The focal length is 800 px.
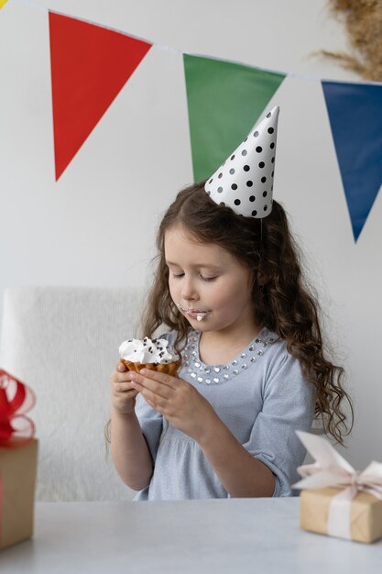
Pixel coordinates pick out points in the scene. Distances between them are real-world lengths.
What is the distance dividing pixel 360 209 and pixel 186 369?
35.2 inches

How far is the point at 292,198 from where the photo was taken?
217cm

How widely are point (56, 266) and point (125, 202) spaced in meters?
0.25

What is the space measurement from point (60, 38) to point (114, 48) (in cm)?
14

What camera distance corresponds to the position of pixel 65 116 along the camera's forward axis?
202 cm

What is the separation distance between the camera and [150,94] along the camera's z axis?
2.09 meters

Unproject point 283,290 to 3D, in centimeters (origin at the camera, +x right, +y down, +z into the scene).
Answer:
(18, 1, 153)

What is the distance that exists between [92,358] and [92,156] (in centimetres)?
55

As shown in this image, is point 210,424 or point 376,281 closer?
point 210,424

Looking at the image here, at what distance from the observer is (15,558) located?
2.27ft

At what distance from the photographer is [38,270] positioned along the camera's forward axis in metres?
2.05

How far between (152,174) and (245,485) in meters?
1.04

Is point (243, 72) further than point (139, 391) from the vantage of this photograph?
Yes

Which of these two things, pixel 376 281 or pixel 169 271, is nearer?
pixel 169 271

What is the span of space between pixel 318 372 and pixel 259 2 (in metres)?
1.16

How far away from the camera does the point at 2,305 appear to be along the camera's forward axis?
2.04 metres

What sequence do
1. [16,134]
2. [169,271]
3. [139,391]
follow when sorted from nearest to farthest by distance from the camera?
[139,391], [169,271], [16,134]

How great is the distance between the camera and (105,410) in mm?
1825

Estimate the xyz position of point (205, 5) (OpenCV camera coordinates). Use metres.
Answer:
(0.04, -0.75, 2.13)

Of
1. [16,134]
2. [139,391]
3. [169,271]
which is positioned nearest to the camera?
[139,391]

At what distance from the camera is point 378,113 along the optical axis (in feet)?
7.09

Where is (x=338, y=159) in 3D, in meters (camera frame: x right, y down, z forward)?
(0.40, -0.35, 2.17)

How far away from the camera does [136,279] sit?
210cm
